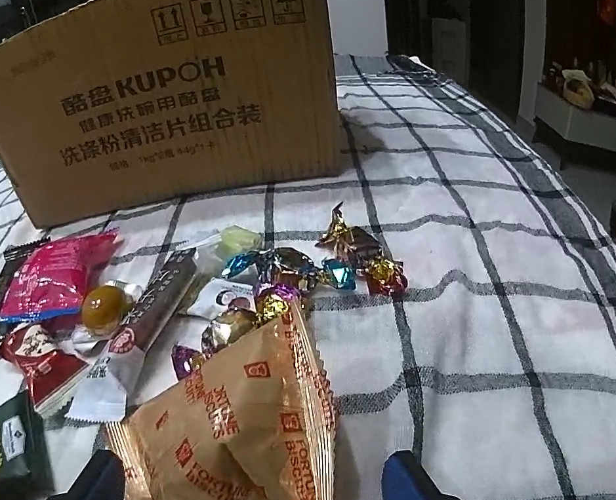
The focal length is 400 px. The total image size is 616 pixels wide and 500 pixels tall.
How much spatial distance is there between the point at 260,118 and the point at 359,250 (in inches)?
4.43

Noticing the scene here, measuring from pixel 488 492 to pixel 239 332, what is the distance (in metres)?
0.109

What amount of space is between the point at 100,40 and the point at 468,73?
3.608m

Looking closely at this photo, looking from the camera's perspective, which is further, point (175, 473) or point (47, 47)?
point (47, 47)

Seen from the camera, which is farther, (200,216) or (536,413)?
(200,216)

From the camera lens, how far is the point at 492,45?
2.587 meters

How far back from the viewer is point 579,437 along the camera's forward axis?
0.390ft

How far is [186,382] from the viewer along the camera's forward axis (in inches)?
4.49

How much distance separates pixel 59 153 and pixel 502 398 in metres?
0.287

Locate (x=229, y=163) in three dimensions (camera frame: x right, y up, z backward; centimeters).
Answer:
(-5.0, 5.9, -26.1)

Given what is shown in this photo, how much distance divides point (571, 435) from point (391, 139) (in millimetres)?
263

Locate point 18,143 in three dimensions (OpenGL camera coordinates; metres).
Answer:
(-0.190, 0.086, -0.219)

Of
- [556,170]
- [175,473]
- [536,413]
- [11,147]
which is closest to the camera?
[175,473]

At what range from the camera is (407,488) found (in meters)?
0.087

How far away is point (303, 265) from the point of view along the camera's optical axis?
0.597 feet

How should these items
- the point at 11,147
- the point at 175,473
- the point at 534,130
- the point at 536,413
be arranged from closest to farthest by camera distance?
1. the point at 175,473
2. the point at 536,413
3. the point at 11,147
4. the point at 534,130

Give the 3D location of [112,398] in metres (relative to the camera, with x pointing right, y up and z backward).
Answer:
(-0.075, -0.055, -0.134)

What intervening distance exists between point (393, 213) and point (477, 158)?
0.116 metres

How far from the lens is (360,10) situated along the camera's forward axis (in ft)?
4.013

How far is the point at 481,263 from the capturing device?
19.8cm

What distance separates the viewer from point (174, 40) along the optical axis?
0.203 meters

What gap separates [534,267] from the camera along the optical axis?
195 millimetres

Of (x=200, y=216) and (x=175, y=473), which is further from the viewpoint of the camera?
(x=200, y=216)
